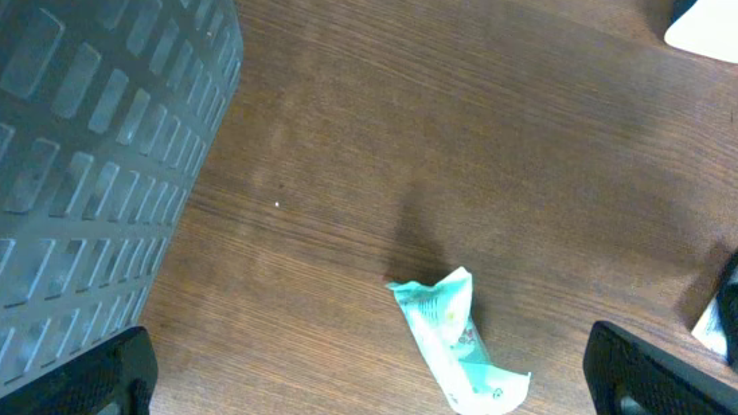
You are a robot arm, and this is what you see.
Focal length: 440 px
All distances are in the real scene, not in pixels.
The segment joining point (3, 259) and point (436, 267) has a length of 28.3 cm.
Point (20, 241) sits 15.6 cm from the camera.
The camera is separated from point (455, 298) by 31.6 cm.
Straight-line distance, point (381, 233) to point (20, 241): 25.0 cm.
The depth of point (3, 259) is 15.0 cm.
Point (479, 47) sits 38.9 cm from the camera.
